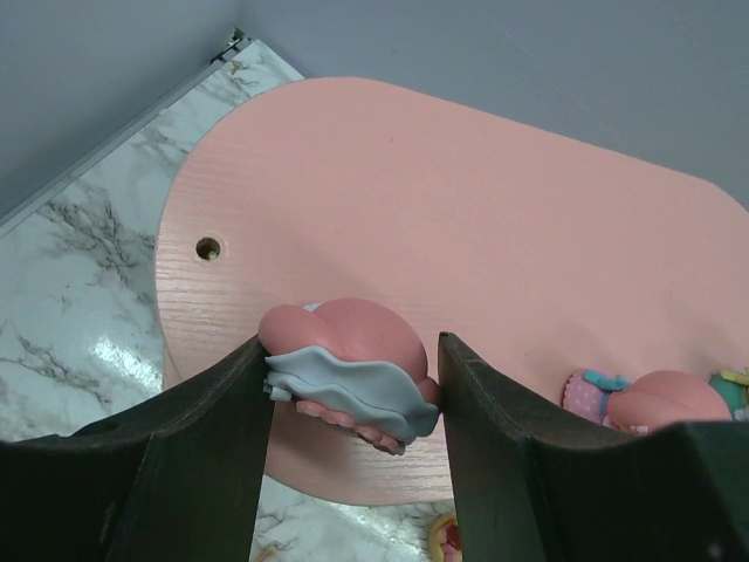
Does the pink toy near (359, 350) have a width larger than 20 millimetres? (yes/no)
yes

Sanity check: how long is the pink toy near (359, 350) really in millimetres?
55 millimetres

